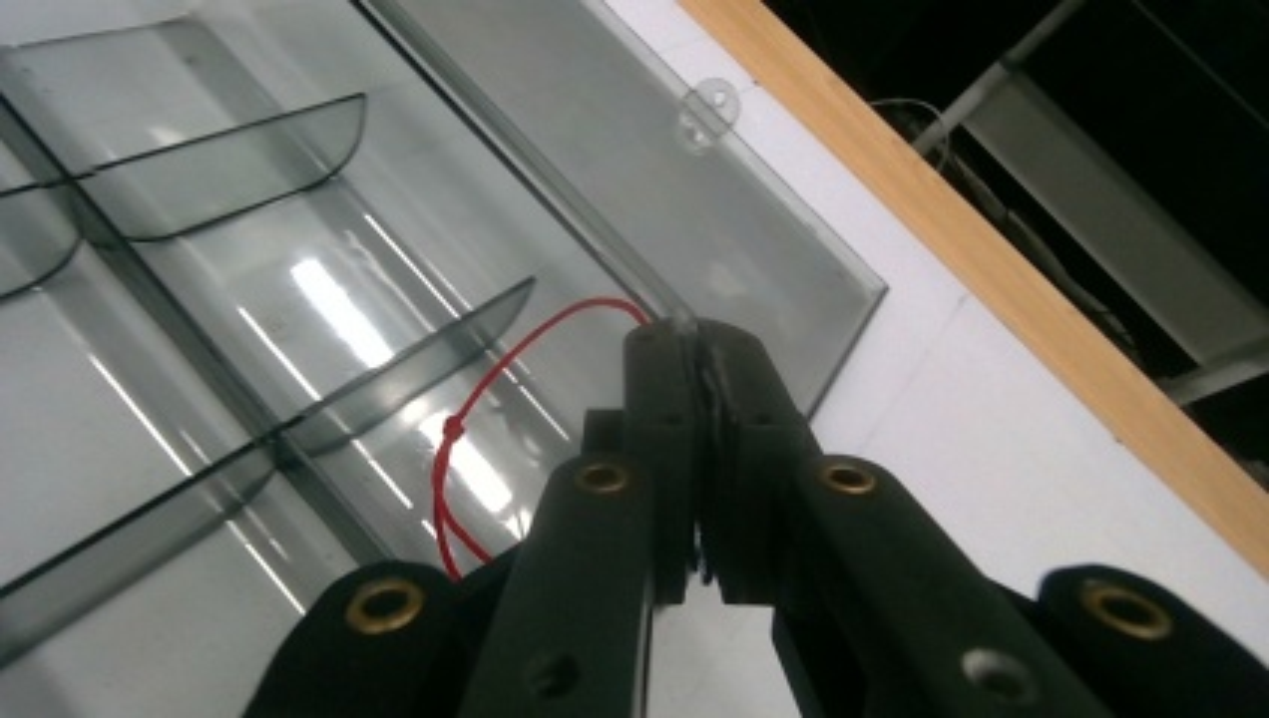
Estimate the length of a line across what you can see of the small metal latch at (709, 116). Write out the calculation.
Real size ~ 2.1 cm
Edges: (688, 93), (724, 133)
Size in pixels = sqrt((724 - 688)**2 + (133 - 93)**2) = 54 px
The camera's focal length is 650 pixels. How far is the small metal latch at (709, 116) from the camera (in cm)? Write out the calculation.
Depth = focal length * real size / size in pixels = 650 * 2.1 / 54 = 25.3 cm
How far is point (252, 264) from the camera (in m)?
0.143
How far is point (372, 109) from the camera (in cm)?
17.8
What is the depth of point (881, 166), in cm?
31.7
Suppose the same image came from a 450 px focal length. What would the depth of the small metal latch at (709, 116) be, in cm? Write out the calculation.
Depth = focal length * real size / size in pixels = 450 * 2.1 / 54 = 17.5 cm
